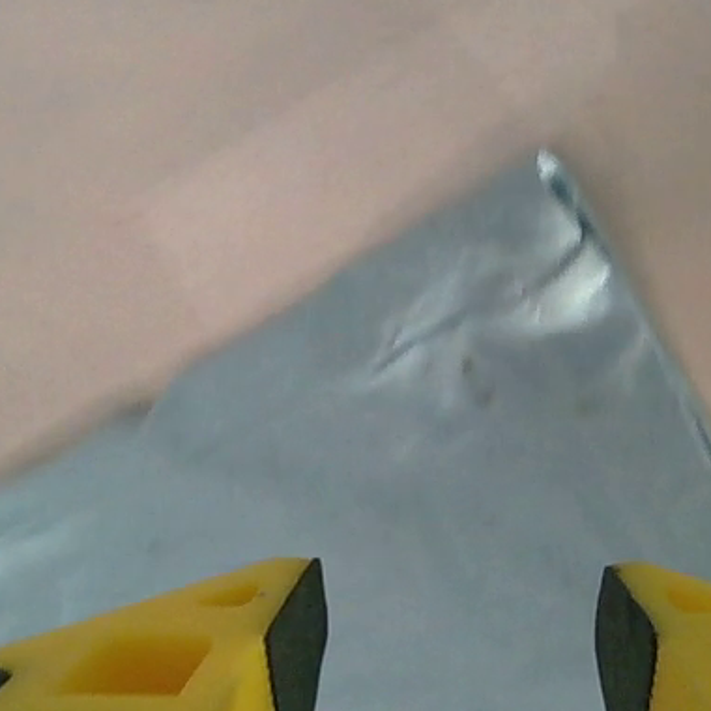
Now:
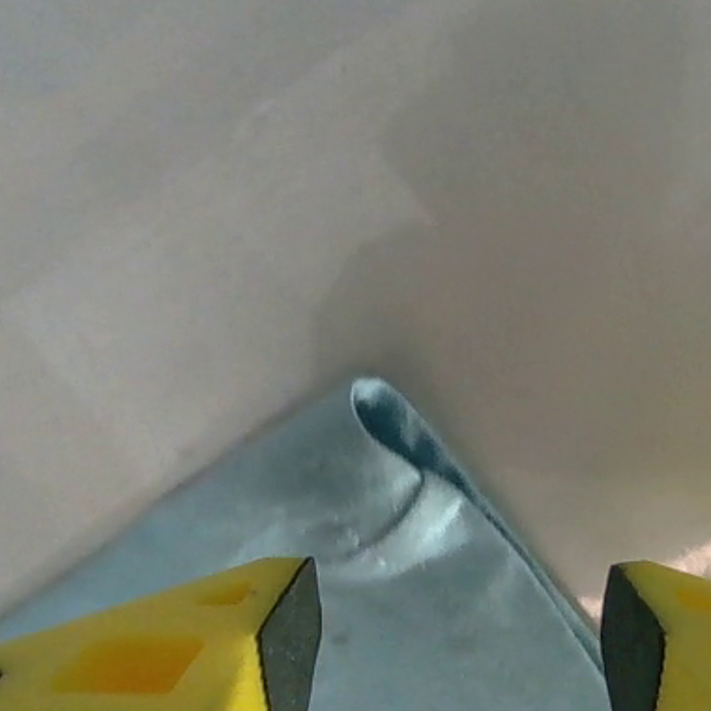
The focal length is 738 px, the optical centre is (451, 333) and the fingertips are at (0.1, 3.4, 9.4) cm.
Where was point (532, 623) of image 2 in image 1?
[651, 395]
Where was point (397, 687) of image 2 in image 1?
[527, 442]
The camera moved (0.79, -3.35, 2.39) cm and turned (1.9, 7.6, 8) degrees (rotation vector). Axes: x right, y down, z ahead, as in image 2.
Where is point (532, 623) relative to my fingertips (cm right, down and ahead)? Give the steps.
Same point in image 1: (651, 395)
Lens distortion: small
Corrected for the turn = (651, 395) rotated by (-1.9, -7.6, -8) degrees = (558, 397)
Shift in y = 397 - 623 = -226 px
Pixels from centre = 397 - 333 = 64 px
Depth = (focal length × move down - pixels from centre × move ahead) / shift = (738 × (-3.35) - 64 × 2.39) / (-226) = (-2472.3 - 152.96) / (-226) = -2625.26 / (-226) = 11.6 cm
Right of the camera = (x - centre x) × depth / focal length = (532 - 451) × 11.6 / 738 = 1.3 cm
Down from the camera = (y - centre y) × depth / focal length = (623 - 333) × 11.6 / 738 = 4.6 cm
From the fingertips = (right, down, depth) - fingertips = (1.3, 4.6, 11.6) - (0.1, 3.4, 9.4) = (1.2, 1.2, 2.2) cm
Would closing now pinch that exact spot? no
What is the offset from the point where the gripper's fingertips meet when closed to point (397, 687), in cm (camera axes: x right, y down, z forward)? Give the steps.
Same point in image 1: (527, 442)
Lens distortion: small
Corrected for the turn = (527, 442) rotated by (-1.9, -7.6, -8) degrees = (445, 462)
Shift in y = 462 - 687 = -225 px
Pixels from centre = 462 - 333 = 129 px
Depth = (focal length × move down - pixels from centre × move ahead) / shift = (738 × (-3.35) - 129 × 2.39) / (-225) = (-2472.3 - 308.31) / (-225) = -2780.61 / (-225) = 12.4 cm
Right of the camera = (x - centre x) × depth / focal length = (397 - 451) × 12.4 / 738 = -0.9 cm
Down from the camera = (y - centre y) × depth / focal length = (687 - 333) × 12.4 / 738 = 5.9 cm
From the fingertips = (right, down, depth) - fingertips = (-0.9, 5.9, 12.4) - (0.1, 3.4, 9.4) = (-1.0, 2.5, 3.0) cm
Would closing now pinch that exact spot? no
